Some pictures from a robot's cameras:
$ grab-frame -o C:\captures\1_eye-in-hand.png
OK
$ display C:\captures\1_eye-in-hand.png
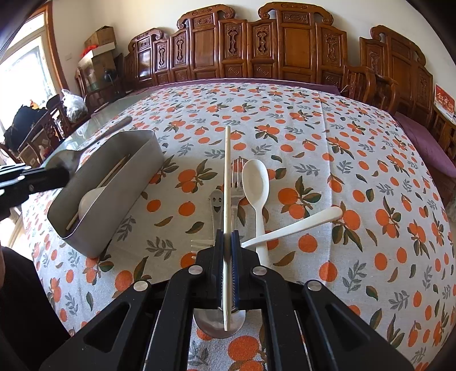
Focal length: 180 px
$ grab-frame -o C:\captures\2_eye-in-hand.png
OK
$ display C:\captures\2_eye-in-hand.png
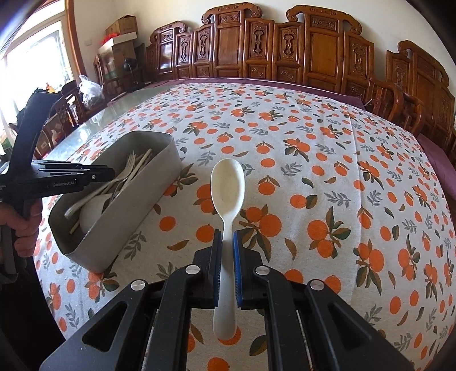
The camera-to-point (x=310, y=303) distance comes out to 5.6 cm.
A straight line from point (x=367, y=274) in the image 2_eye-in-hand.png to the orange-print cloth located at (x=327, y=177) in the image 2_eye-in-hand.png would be 14.4 cm long.
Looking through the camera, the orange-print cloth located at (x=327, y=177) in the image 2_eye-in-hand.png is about 22.0 cm away.
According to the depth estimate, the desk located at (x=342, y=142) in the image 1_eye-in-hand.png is 26.5 cm from the camera.
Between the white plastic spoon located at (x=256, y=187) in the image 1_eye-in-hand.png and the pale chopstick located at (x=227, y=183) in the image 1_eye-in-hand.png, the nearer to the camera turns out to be the pale chopstick.
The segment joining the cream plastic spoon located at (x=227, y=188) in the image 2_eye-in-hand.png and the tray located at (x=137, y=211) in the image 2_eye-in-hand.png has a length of 11.4 cm.
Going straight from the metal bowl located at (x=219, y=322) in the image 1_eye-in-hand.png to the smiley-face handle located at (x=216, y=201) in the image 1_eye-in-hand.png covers 13.5 cm.
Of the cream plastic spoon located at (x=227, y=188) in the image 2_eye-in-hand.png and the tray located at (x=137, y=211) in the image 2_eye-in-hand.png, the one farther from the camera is the tray.
